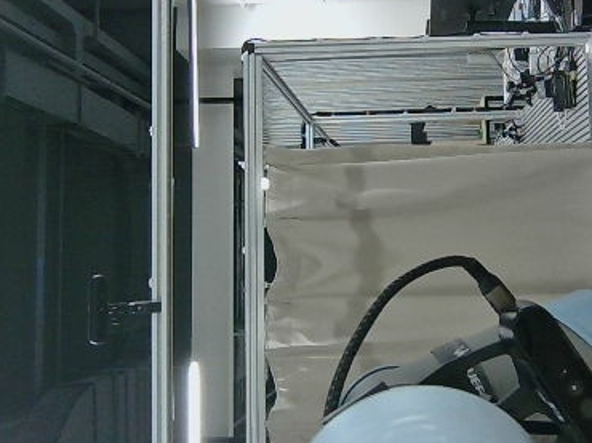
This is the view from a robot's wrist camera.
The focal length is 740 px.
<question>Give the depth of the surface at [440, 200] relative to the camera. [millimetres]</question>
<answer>1924 mm</answer>
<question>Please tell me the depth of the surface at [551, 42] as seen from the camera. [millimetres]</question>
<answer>1965 mm</answer>
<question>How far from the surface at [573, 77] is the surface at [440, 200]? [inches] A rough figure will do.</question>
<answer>22 in</answer>
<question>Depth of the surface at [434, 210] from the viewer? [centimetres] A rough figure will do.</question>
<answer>193 cm</answer>
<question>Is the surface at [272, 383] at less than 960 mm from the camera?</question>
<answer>no</answer>
